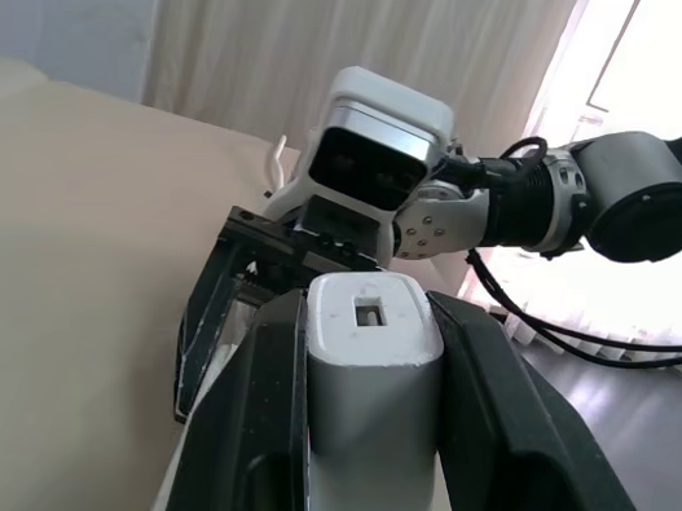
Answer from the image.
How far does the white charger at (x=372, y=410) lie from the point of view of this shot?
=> 0.080 m
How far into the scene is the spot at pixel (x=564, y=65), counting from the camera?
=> 1.429 m
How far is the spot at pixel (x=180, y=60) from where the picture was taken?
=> 1.165 m
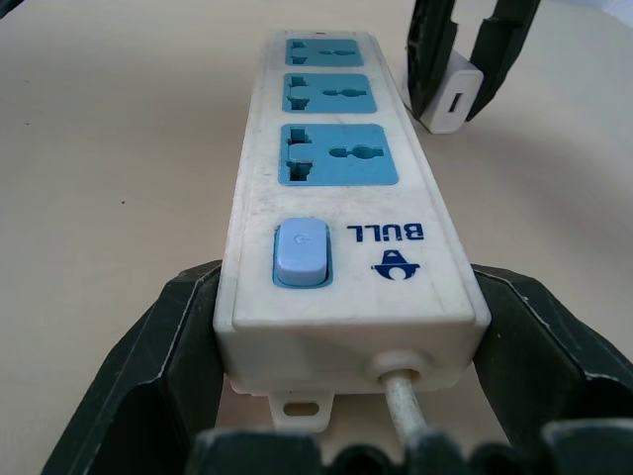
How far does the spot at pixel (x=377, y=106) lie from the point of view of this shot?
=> 0.131 m
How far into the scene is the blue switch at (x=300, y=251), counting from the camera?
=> 0.077 m
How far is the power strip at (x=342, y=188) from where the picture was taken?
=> 0.099 m
